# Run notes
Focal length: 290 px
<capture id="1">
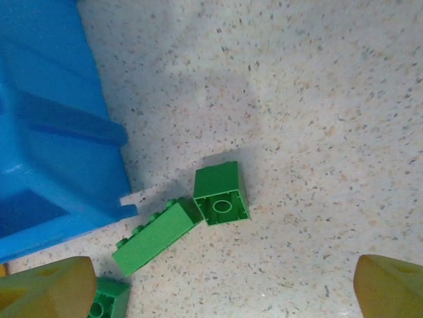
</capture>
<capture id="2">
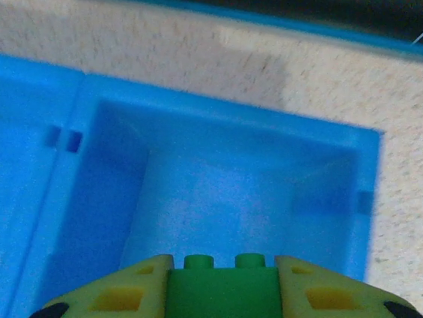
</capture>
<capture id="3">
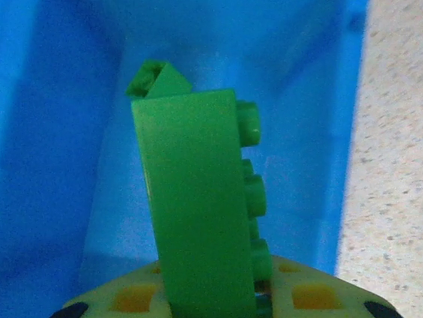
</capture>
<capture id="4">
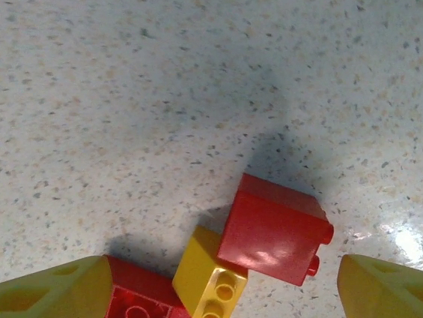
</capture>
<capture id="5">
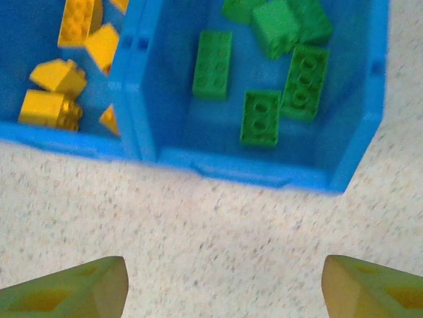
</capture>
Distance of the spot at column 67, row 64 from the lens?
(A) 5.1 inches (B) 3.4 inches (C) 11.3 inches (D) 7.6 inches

C

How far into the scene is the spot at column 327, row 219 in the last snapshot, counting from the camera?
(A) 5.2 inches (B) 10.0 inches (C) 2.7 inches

B

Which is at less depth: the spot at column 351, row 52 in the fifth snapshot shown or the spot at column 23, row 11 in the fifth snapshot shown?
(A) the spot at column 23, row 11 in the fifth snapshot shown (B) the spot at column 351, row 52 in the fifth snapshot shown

B

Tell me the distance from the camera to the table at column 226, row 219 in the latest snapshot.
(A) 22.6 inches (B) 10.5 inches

B

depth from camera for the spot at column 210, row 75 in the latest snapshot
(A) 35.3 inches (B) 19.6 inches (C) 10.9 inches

C

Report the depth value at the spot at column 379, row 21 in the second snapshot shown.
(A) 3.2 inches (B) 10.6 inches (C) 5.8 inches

B

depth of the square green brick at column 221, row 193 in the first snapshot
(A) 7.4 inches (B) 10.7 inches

A

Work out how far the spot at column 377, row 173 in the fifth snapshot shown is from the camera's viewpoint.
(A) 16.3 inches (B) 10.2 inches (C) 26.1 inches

B

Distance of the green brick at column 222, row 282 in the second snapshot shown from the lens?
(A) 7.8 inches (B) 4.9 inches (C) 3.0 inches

C

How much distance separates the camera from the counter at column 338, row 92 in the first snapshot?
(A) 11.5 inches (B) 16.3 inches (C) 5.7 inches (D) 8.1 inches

D

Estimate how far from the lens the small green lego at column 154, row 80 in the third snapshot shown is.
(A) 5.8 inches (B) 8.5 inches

B

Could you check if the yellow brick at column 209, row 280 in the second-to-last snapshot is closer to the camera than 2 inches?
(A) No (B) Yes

A

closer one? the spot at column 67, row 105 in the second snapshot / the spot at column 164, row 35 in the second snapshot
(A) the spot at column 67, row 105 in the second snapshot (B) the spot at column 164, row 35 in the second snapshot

A

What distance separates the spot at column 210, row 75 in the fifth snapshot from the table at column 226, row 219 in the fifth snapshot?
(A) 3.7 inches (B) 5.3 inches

B

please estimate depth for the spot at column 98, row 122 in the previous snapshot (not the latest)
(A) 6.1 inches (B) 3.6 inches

A

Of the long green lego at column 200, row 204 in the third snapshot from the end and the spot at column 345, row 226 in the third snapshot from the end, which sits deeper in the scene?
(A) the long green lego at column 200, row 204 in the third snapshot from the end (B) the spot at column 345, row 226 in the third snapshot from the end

B

